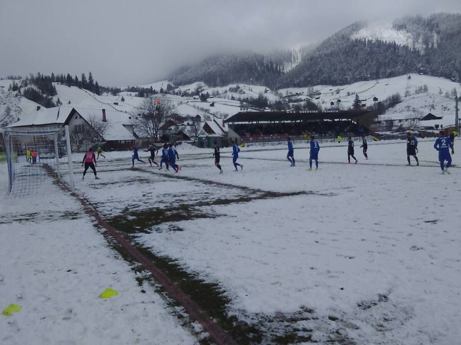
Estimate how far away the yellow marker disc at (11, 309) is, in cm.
395.5
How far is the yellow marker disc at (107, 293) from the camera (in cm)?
424.2
